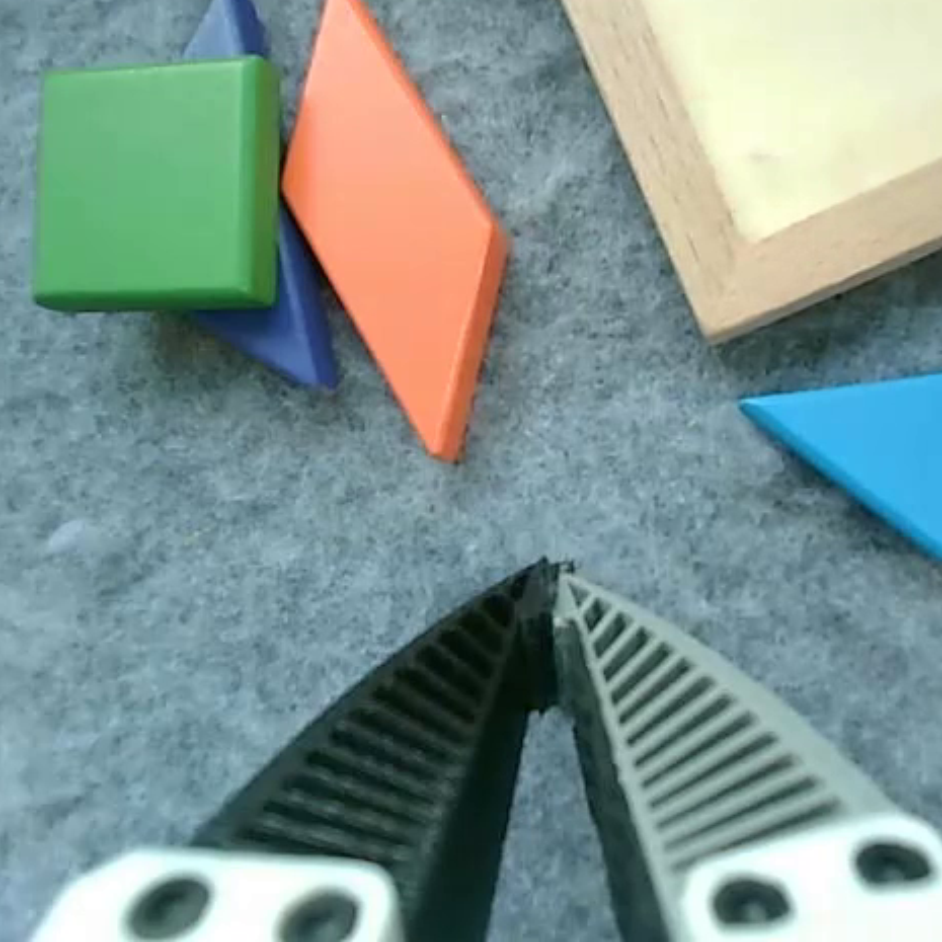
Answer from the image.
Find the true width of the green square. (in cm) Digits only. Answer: 3.5
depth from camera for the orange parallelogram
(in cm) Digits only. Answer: 12.9
